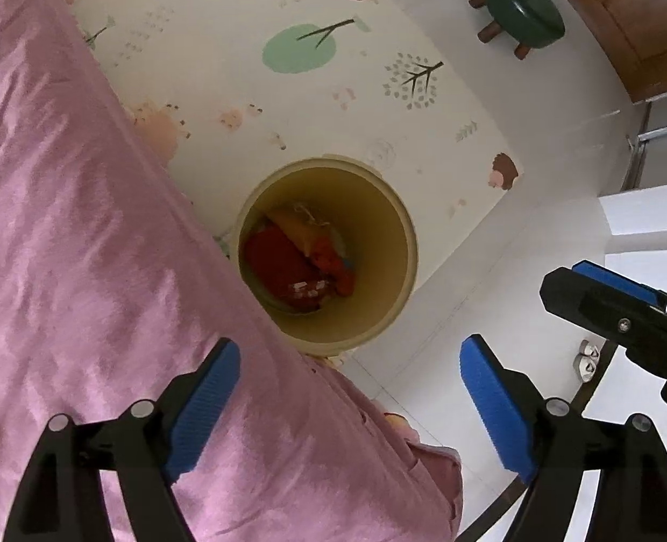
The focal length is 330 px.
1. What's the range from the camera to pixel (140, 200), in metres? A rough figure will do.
0.21m
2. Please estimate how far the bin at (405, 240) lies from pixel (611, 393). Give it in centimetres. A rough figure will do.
125cm
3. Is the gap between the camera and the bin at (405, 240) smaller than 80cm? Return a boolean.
true
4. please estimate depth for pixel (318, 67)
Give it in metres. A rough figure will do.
0.74m
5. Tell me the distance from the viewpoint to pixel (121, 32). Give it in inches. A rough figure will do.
23in
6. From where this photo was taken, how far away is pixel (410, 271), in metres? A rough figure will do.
0.51m
